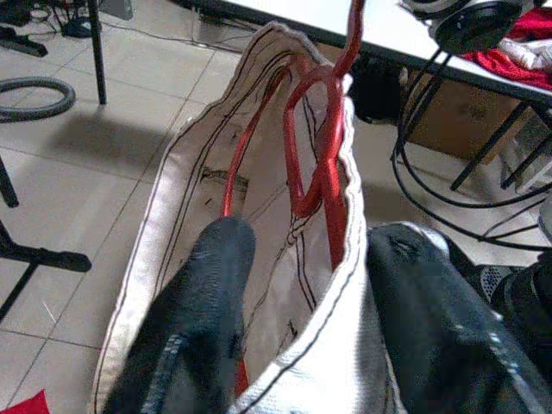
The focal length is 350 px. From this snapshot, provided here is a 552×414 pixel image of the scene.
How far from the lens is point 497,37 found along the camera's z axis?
0.301 meters

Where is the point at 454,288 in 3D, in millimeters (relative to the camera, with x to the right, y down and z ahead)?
(34, 16, 68)

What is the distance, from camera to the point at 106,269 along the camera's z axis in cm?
87.2

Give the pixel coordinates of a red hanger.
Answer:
(323,129)

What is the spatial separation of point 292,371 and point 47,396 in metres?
0.884

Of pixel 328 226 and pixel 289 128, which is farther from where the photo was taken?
pixel 289 128

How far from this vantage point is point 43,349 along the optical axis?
75.6cm

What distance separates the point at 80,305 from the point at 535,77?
3.520 feet

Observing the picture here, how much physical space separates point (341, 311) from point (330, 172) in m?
0.040

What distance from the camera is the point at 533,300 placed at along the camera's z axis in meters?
0.315

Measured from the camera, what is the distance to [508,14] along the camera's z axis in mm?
282

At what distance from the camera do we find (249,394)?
0.062 m

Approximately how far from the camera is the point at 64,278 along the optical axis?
0.840 m

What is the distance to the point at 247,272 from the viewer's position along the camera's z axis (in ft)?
0.273

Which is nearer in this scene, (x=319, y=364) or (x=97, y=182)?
(x=319, y=364)

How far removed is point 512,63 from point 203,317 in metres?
0.810

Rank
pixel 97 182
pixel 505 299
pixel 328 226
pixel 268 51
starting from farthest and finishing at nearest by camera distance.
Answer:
1. pixel 97 182
2. pixel 505 299
3. pixel 268 51
4. pixel 328 226

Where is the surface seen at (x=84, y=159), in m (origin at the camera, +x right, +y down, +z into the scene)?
(-0.589, -0.142, 1.062)
